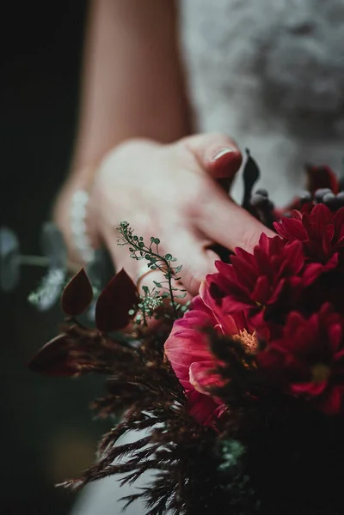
From the lens, the green sprig located at <154, 264> is about 18.4 inches away.
